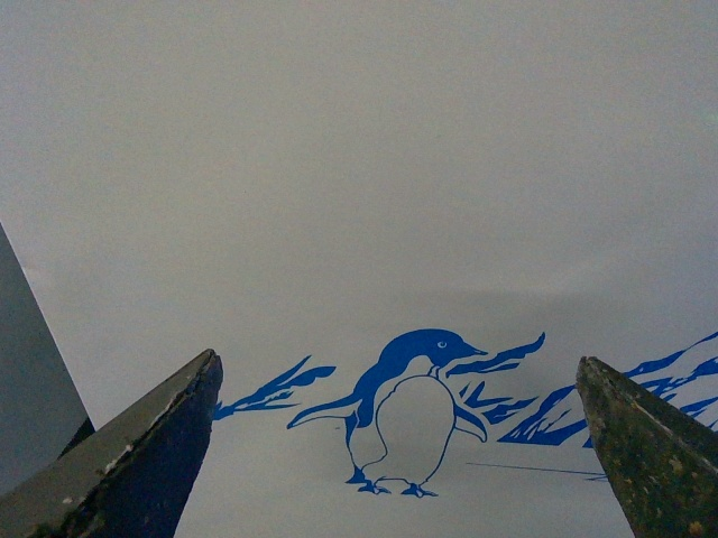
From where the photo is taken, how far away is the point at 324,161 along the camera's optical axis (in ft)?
0.588

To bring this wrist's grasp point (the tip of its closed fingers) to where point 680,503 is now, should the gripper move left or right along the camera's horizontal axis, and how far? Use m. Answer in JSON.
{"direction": "right", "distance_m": 0.044}

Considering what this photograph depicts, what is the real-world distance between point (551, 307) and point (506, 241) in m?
0.038

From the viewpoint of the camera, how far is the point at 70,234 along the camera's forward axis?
0.204 m

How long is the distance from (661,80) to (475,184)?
0.071 metres

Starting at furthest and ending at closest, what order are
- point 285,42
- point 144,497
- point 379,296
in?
point 379,296
point 285,42
point 144,497

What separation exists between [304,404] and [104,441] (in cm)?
17.2

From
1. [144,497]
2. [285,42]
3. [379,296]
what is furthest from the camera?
[379,296]

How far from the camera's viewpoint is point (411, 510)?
283 millimetres

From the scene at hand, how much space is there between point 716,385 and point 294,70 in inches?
9.32

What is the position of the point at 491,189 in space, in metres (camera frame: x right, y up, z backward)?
(0.053, 0.034, -0.177)

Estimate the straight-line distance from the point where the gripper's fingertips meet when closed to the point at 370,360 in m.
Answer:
0.120

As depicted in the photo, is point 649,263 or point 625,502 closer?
point 625,502

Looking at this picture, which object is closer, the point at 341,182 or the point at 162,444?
the point at 162,444

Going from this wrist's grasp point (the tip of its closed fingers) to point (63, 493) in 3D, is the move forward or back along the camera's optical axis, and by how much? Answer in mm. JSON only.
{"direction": "back", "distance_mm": 42}

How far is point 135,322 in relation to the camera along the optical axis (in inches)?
8.70

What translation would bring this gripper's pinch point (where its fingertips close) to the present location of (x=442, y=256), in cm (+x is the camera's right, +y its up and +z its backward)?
(2.7, 3.0, -9.1)

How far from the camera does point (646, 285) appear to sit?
18.9cm

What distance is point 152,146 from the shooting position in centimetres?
18.3

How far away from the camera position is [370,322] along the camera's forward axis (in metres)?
0.211

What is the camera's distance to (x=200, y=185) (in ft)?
0.620

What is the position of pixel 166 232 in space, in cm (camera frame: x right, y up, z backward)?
(-8.6, 1.9, -20.0)

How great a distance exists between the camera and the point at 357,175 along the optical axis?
180 mm

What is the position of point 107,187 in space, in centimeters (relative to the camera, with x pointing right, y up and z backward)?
(-10.9, 3.8, -19.3)

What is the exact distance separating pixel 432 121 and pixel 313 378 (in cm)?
13.6

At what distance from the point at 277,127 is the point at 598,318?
15.9cm
